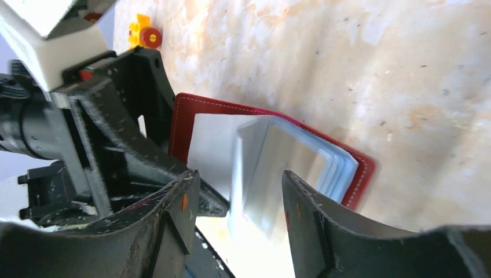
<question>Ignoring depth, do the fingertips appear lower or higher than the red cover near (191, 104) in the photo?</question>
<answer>Lower</answer>
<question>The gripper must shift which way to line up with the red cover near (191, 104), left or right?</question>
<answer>Left</answer>
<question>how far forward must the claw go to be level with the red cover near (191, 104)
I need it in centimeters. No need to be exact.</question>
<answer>6 cm</answer>
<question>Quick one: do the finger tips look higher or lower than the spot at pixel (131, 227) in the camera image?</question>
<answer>Higher</answer>
